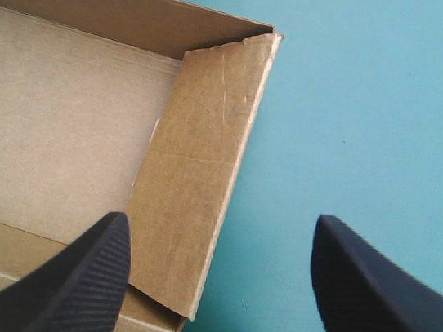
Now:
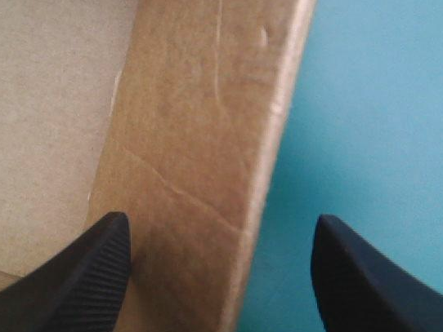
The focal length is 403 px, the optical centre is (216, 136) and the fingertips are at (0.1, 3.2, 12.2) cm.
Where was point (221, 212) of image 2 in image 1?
[226, 160]
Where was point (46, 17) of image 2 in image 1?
[114, 91]
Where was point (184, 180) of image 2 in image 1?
[205, 155]
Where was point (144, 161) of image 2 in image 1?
[178, 155]
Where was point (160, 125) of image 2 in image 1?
[190, 137]
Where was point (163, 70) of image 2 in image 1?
[192, 115]
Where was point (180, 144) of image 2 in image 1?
[203, 142]
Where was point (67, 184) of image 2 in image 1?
[112, 186]
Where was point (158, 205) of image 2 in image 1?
[189, 169]
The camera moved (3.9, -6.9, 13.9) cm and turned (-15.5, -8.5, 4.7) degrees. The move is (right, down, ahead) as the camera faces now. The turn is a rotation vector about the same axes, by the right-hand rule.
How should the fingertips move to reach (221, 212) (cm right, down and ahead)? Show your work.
Same point in image 1: (226, 160)
Lens distortion: small
With the camera's turn undone = (226, 160) rotated by (15.5, 8.5, -4.7) degrees = (285, 46)
Parallax in y = 46 - 212 = -166 px
Pixels from centre = 46 - 136 = -90 px
Depth = (focal length * move down - pixels from centre * move ahead) / parallax = (403 * (-6.9) - (-90) * 13.9) / (-166) = (-2780.7 - (-1251)) / (-166) = -1529.7 / (-166) = 9.2 cm
Right of the camera = (x - centre x) * depth / focal length = (221 - 216) * 9.2 / 403 = 0.1 cm
Down from the camera = (y - centre y) * depth / focal length = (212 - 136) * 9.2 / 403 = 1.7 cm
From the fingertips = (right, down, depth) - fingertips = (0.1, 1.7, 9.2) - (0.1, 3.2, 12.2) = (0.0, -1.5, -3.0) cm
Between the fingers? no
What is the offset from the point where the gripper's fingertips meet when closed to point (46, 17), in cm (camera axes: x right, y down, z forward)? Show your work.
Same point in image 1: (114, 91)
Lens distortion: small
With the camera's turn undone = (114, 91) rotated by (15.5, 8.5, -4.7) degrees = (163, -16)
Parallax in x = 163 - 46 = 117 px
Pixels from centre = 163 - 216 = -53 px
Depth = (focal length * move right - pixels from centre * move ahead) / parallax = (403 * 3.9 - (-53) * 13.9) / 117 = (1571.7 - (-736.7)) / 117 = 2308.4 / 117 = 19.7 cm
Right of the camera ≈ -8.2 cm
Down from the camera ≈ -5.7 cm
From the fingertips = (right, down, depth) - fingertips = (-8.2, -5.7, 19.7) - (0.1, 3.2, 12.2) = (-8.3, -8.9, 7.5) cm
Between the fingers? no
